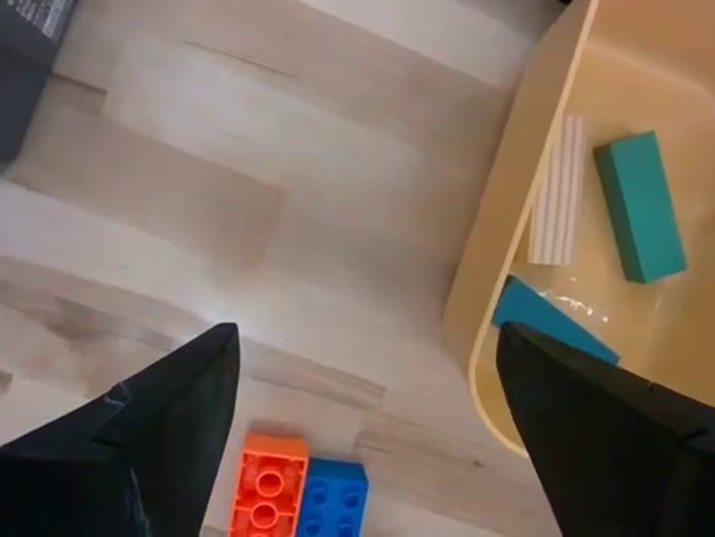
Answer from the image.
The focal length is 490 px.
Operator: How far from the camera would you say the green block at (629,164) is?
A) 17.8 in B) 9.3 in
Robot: B
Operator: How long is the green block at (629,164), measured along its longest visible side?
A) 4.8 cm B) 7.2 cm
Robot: B
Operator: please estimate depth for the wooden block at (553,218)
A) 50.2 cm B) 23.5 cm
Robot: B
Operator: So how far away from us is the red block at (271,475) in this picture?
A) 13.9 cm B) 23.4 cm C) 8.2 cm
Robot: B
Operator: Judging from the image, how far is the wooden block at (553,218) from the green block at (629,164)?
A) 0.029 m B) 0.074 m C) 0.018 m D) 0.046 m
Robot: D
